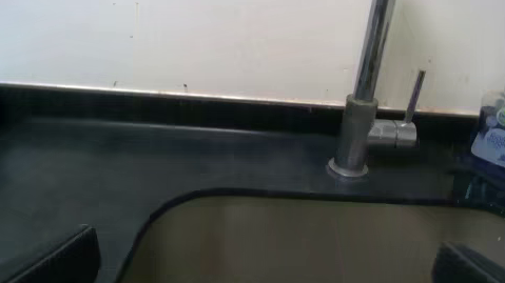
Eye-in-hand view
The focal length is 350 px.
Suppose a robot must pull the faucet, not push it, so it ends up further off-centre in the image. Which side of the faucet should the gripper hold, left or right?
right
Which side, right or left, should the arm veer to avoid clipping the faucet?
left
